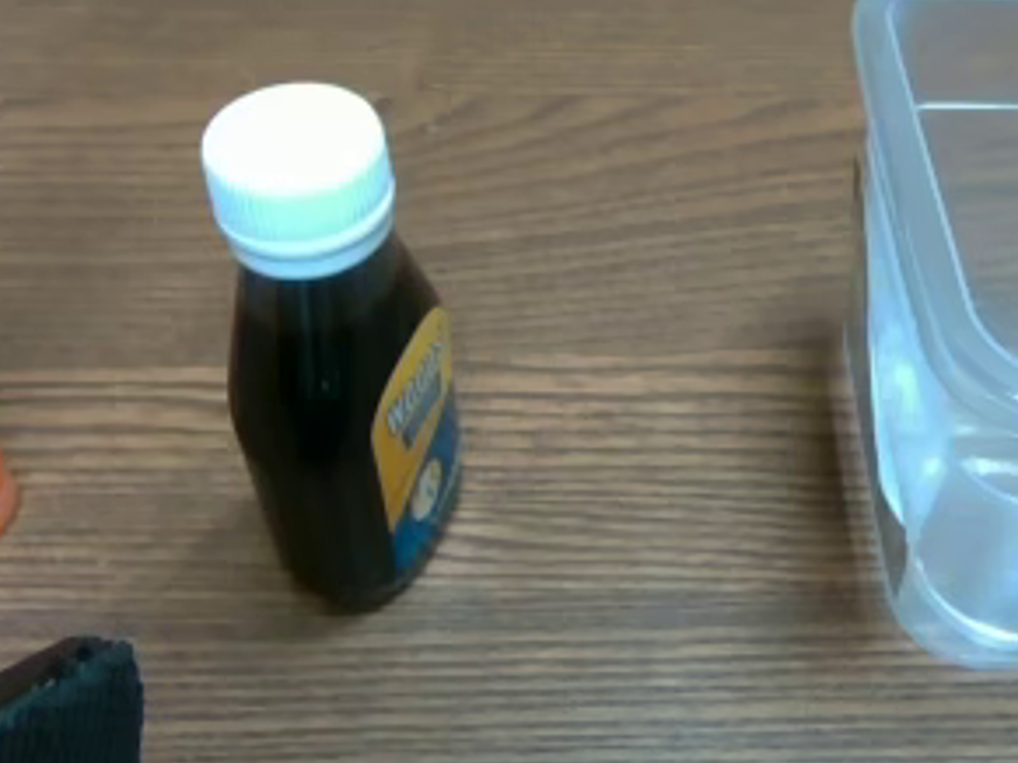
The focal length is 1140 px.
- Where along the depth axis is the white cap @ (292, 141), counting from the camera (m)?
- Around 0.185 meters.
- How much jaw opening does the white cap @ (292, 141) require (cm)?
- Around 2.8 centimeters.
